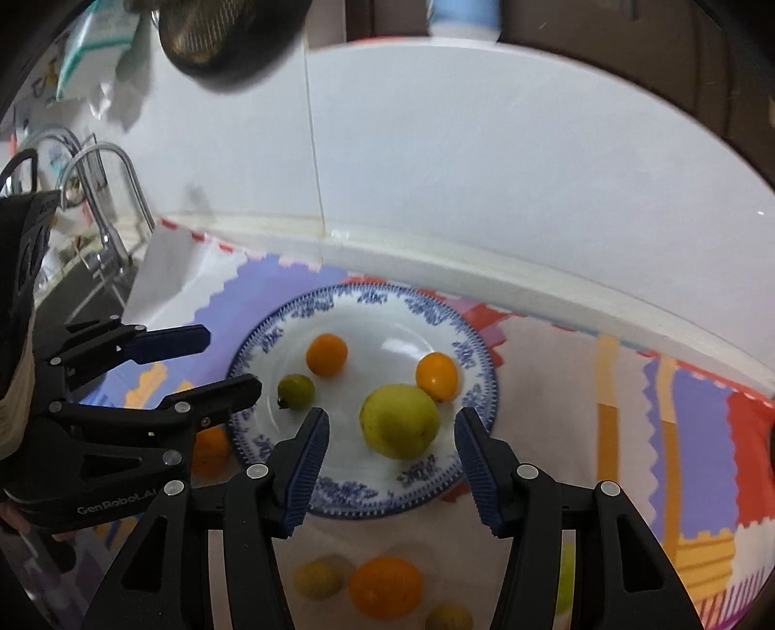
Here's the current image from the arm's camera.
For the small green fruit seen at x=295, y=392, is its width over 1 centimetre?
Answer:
yep
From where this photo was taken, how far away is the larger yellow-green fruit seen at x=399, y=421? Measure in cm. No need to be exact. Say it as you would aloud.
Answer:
seventeen centimetres
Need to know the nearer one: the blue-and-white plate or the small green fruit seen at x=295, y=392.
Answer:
the small green fruit
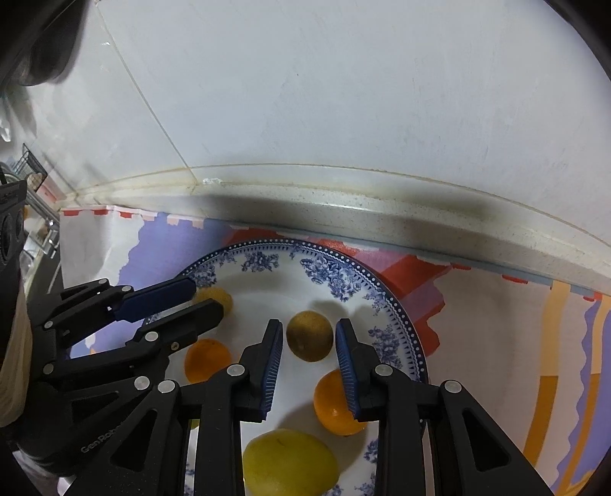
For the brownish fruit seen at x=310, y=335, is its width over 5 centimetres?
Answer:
nope
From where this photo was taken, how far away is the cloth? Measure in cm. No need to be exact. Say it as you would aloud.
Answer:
twelve centimetres
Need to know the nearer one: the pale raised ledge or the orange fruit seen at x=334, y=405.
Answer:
the orange fruit
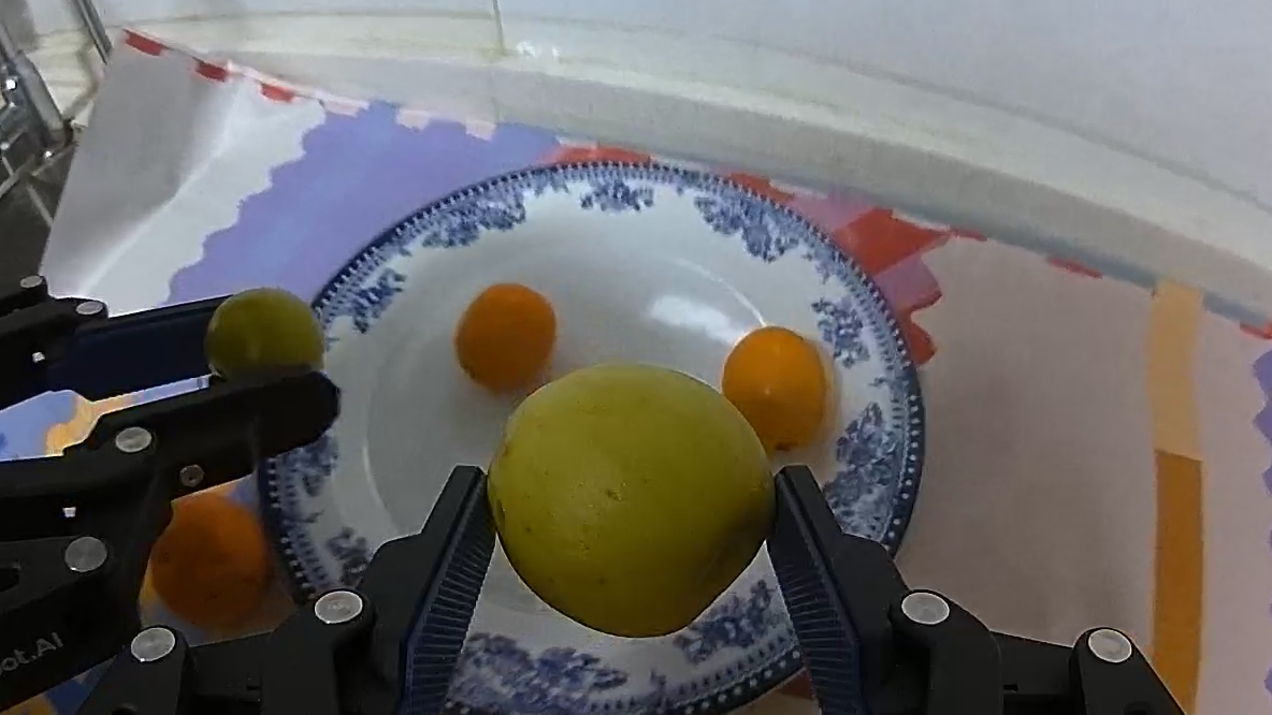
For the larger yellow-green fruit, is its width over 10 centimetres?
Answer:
nope
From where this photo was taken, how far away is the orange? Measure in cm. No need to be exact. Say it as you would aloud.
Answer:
fifteen centimetres
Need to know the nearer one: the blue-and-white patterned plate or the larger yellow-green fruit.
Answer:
the larger yellow-green fruit
